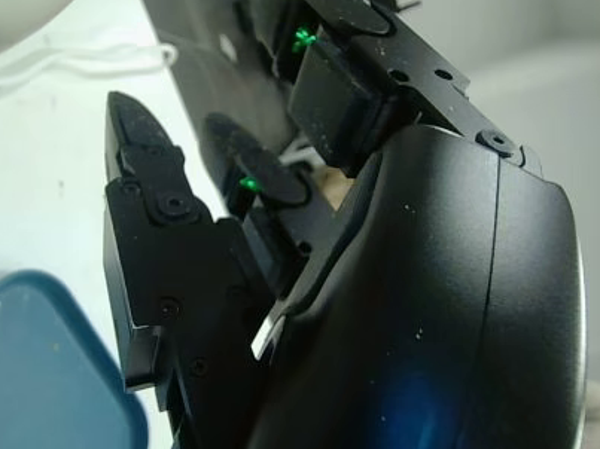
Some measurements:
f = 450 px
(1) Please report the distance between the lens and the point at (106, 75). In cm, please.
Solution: 38.7 cm
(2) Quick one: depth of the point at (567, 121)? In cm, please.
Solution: 302.3 cm
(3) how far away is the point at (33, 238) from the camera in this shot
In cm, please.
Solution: 26.5 cm
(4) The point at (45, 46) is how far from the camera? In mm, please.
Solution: 323 mm
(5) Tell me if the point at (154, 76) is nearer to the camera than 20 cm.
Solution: no
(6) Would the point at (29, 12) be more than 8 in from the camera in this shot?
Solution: no
